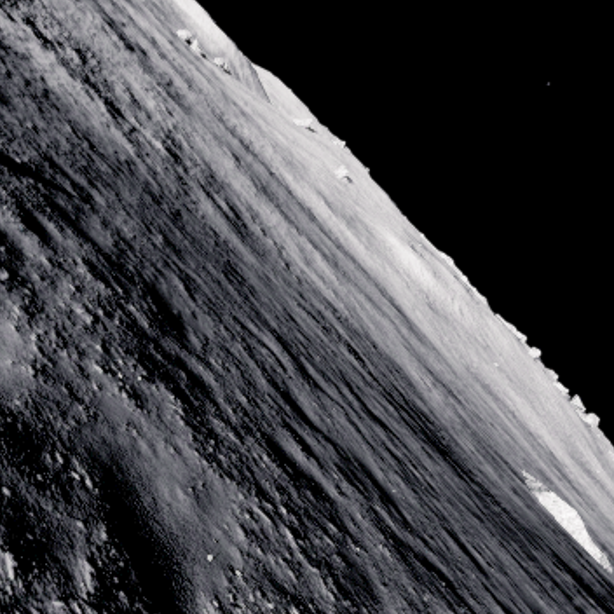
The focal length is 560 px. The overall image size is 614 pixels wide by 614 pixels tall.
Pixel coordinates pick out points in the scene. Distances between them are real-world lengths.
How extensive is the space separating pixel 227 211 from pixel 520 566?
1719cm

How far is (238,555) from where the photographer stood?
4.03 meters

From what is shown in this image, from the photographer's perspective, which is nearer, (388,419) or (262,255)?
(388,419)

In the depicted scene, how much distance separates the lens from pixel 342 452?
8.57m

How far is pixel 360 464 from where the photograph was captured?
28.9 feet

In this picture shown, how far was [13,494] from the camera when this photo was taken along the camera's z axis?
2.83 m

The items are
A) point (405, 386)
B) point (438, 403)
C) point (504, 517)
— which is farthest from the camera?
point (438, 403)

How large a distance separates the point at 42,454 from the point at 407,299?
66557 millimetres

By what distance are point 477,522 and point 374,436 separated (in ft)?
11.5

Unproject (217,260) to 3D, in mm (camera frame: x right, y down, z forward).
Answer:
(-2255, -1243, 13923)

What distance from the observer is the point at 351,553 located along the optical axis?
5721 millimetres

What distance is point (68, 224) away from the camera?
268 inches

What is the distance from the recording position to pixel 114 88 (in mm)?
24841

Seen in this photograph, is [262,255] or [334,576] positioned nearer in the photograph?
[334,576]

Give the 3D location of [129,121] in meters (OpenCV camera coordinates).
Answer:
(-7.36, -7.79, 22.22)

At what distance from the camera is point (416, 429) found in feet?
58.8

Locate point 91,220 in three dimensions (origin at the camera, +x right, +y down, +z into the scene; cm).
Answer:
(-305, -126, 776)

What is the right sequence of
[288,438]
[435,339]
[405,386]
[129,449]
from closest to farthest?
[129,449]
[288,438]
[405,386]
[435,339]

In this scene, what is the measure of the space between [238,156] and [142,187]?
32.0m

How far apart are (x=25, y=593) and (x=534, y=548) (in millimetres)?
17741

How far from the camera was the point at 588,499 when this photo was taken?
6502 cm

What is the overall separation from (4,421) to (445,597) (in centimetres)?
570

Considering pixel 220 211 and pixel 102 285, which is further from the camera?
pixel 220 211
